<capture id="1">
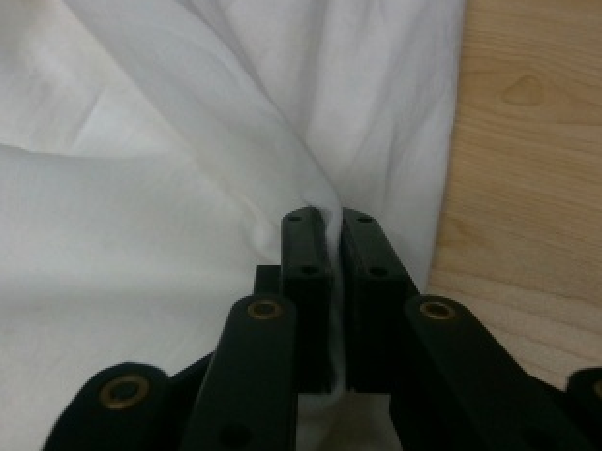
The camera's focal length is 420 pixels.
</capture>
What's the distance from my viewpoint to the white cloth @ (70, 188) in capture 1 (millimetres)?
125
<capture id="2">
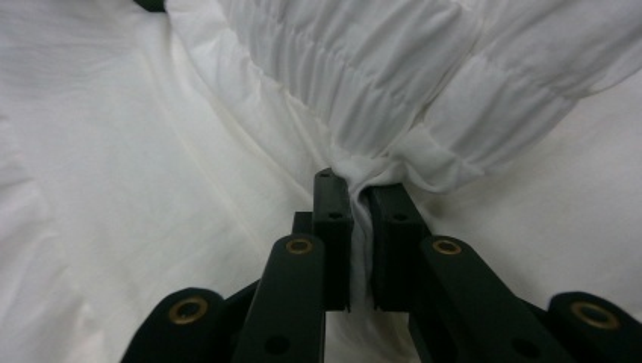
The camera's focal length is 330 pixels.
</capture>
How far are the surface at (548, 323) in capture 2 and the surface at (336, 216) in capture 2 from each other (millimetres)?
44
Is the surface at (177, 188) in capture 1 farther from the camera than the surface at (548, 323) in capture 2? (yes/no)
yes
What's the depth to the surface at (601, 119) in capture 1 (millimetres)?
133
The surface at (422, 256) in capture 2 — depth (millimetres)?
66
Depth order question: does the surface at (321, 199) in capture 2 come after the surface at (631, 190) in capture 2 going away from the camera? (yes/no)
no
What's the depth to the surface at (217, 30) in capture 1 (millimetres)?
162
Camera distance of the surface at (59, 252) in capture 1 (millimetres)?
113
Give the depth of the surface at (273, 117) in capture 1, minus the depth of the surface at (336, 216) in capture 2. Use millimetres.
52
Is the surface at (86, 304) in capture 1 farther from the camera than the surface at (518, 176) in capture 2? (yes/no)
no
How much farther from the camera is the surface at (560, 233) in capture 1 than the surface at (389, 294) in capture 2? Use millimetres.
41
